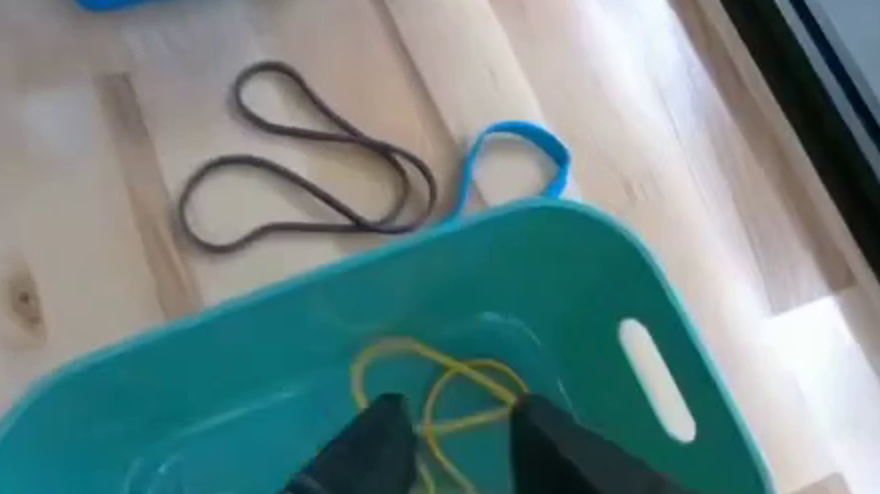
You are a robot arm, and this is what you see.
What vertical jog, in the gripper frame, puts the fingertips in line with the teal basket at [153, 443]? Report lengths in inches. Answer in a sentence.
Move the gripper 1.5 in down.
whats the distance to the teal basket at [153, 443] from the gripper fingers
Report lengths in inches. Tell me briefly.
Something like 4.2 in.
